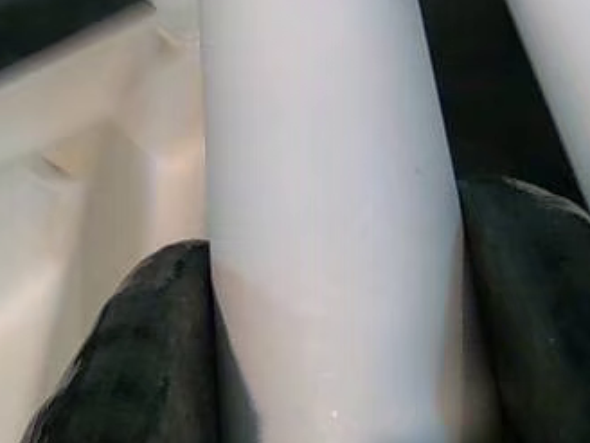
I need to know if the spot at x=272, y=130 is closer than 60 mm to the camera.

no

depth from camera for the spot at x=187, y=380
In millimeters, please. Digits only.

72

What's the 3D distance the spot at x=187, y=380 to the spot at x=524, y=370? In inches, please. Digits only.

1.3

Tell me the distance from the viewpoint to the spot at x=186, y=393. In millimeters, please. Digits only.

71

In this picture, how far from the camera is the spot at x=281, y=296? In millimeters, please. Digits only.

82

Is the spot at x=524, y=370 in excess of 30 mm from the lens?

yes

